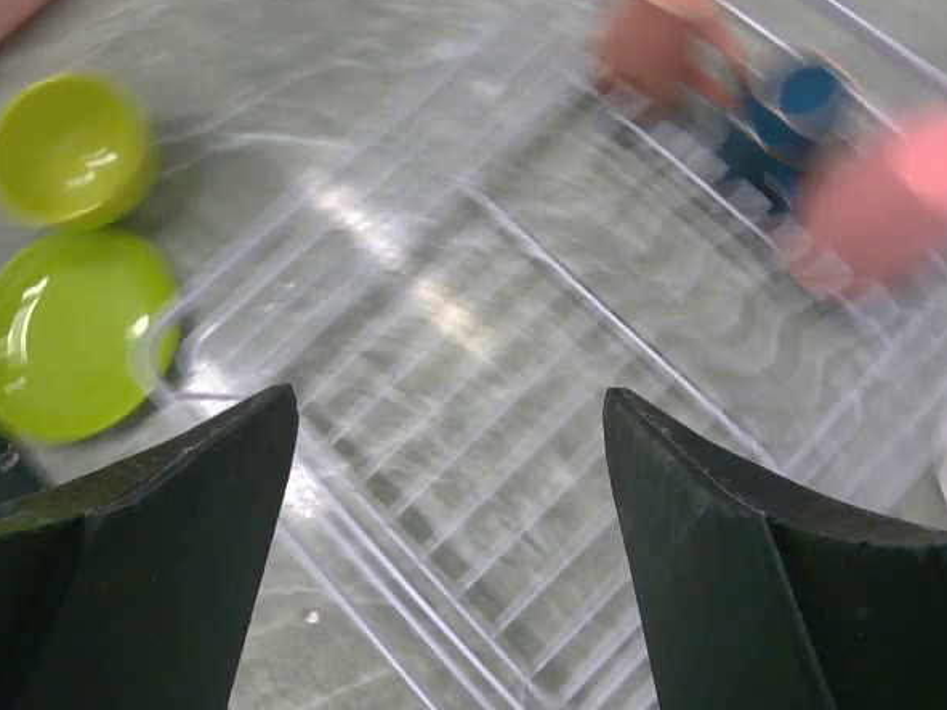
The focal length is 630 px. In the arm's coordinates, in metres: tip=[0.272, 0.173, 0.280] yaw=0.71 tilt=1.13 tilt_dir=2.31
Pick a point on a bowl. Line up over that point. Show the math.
Bowl: at (74, 153)
Where the gripper would land: (491, 452)
Offset right in the picture ≈ -0.305 m
Offset up in the picture ≈ 0.215 m
Picture right, in the arm's axes = (cos(yaw), sin(yaw)) = (cos(0.71), sin(0.71)) = (0.758, 0.652)
Picture up, in the arm's axes = (-sin(yaw), cos(yaw)) = (-0.652, 0.758)
Move = offset right * picture right + offset up * picture up = -0.305 * (0.758, 0.652) + 0.215 * (-0.652, 0.758) = (-0.371, -0.036) m
Goal = tip + move = (0.272, 0.173) + (-0.371, -0.036) = (-0.099, 0.137) m
Distance to move = sqrt((-0.371)^2 + (-0.036)^2) = 0.373 m
Lined up to begin with (within 0.02 m)? 0.373 >= 0.02, so no
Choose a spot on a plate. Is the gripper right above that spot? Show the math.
Plate: at (63, 318)
Where the gripper would land: (491, 452)
Offset right in the picture ≈ -0.307 m
Offset up in the picture ≈ 0.094 m
Picture right, in the arm's axes = (cos(yaw), sin(yaw)) = (cos(0.71), sin(0.71)) = (0.758, 0.652)
Picture up, in the arm's axes = (-sin(yaw), cos(yaw)) = (-0.652, 0.758)
Move = offset right * picture right + offset up * picture up = -0.307 * (0.758, 0.652) + 0.094 * (-0.652, 0.758) = (-0.294, -0.129) m
Goal = tip + move = (0.272, 0.173) + (-0.294, -0.129) = (-0.022, 0.044) m
Distance to move = sqrt((-0.294)^2 + (-0.129)^2) = 0.321 m
Lined up (within 0.02 m)? 0.321 >= 0.02, so no
